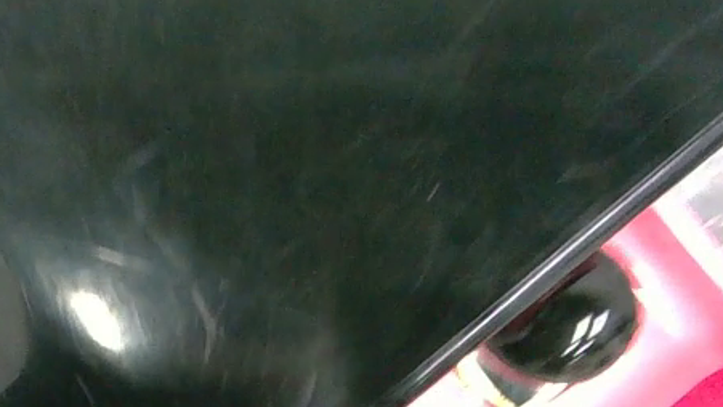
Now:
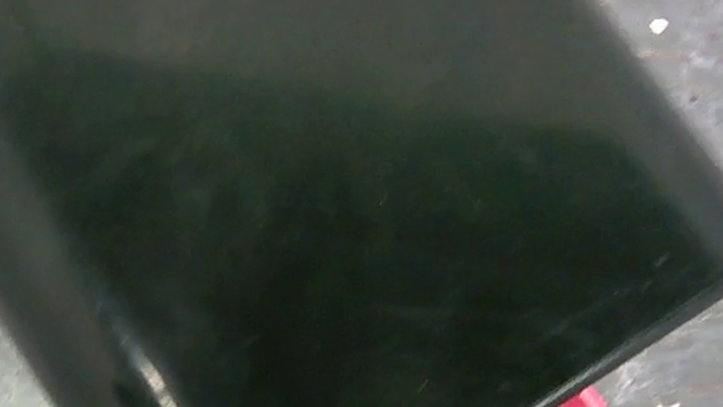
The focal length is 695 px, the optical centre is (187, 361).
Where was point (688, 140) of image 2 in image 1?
out of view
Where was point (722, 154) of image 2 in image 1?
out of view
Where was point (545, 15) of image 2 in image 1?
out of view
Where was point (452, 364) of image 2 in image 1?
[485, 149]
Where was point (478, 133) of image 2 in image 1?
out of view
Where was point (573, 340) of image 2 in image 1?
[690, 75]
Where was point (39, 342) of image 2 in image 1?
out of view
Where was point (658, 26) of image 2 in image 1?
out of view
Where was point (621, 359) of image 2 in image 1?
out of view
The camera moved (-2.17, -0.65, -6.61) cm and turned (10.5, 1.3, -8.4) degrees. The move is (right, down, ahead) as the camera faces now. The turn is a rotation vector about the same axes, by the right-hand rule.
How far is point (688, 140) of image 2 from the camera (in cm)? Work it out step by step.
In image 1: out of view, so can't triangulate
Estimated depth: about 17.6 cm
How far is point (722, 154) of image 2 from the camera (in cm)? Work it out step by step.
In image 1: out of view, so can't triangulate
Estimated depth: about 35.7 cm
